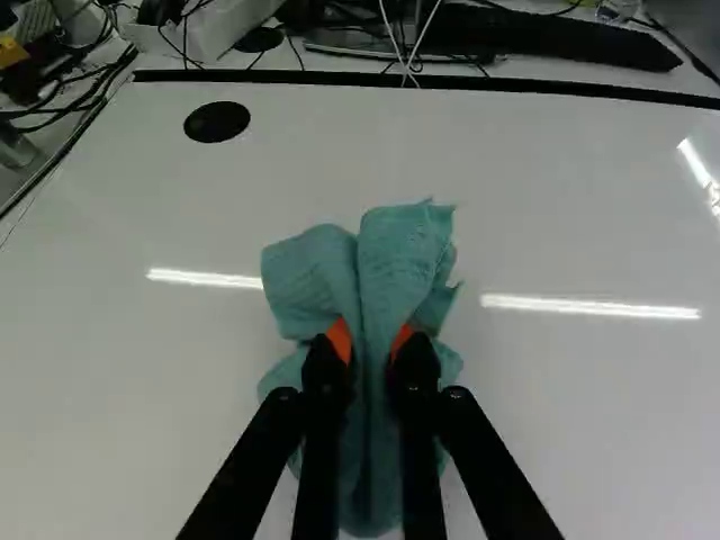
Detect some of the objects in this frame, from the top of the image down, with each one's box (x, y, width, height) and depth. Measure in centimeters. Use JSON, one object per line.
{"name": "white box", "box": [120, 0, 165, 62], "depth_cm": 39.9}
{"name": "black keyboard", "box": [422, 3, 261, 69], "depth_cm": 41.0}
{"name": "black round disc", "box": [233, 27, 52, 26], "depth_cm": 44.9}
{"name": "black cable", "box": [407, 54, 17, 20], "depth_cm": 41.5}
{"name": "black round disc", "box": [183, 101, 68, 42], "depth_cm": 36.2}

